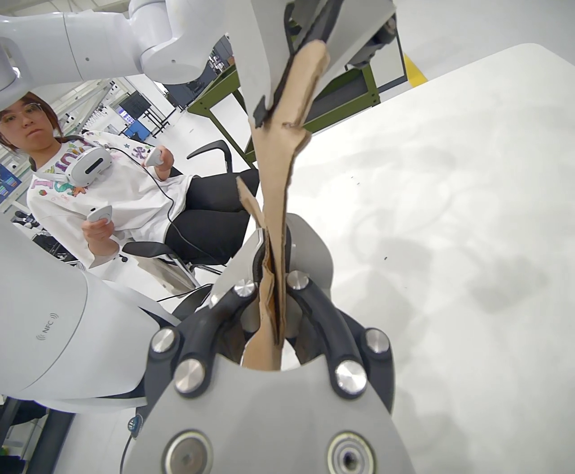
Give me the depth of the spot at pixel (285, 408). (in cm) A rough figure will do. Estimated at 5 centimetres.
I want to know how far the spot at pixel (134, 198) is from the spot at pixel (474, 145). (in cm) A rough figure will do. I get 92 centimetres.
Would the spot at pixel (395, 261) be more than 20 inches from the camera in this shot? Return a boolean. False
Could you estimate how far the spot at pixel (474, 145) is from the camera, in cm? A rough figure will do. 28 centimetres, roughly.
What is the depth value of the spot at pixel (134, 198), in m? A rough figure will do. That's 0.73 metres.
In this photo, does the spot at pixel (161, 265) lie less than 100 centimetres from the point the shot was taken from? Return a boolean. True
